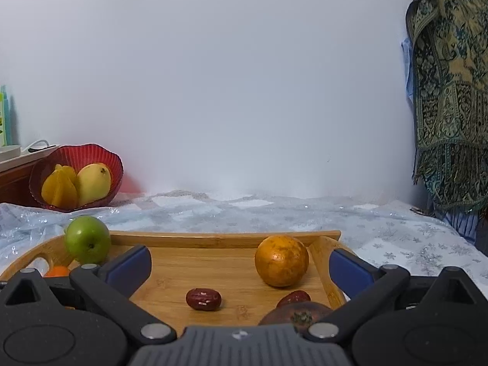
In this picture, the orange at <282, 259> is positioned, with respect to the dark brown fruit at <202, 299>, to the right.
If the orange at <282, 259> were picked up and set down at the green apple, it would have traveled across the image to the left.
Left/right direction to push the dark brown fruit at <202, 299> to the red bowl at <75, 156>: left.
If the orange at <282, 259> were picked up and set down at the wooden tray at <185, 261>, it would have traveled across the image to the left.
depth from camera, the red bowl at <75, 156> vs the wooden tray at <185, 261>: farther
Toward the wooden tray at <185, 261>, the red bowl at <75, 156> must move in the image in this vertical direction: down.
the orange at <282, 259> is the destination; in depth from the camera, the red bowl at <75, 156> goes closer
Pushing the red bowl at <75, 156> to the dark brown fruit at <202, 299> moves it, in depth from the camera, closer
